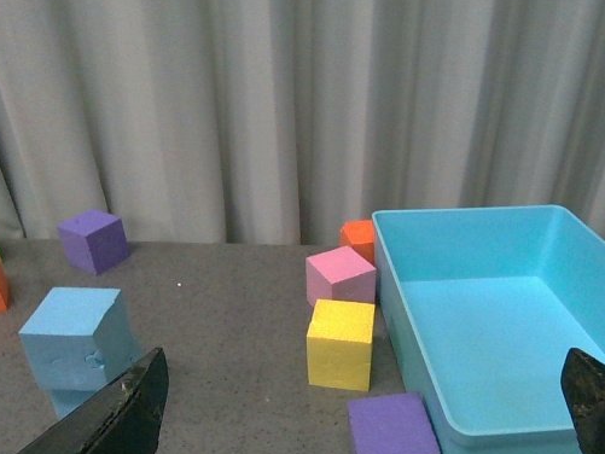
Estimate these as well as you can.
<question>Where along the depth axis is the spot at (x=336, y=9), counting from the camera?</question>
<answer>Around 60.6 cm</answer>
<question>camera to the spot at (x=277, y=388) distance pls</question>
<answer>Around 46.3 cm</answer>
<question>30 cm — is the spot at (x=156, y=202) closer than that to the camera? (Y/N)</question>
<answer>N</answer>
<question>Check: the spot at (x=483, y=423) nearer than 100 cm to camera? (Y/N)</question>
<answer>Y</answer>
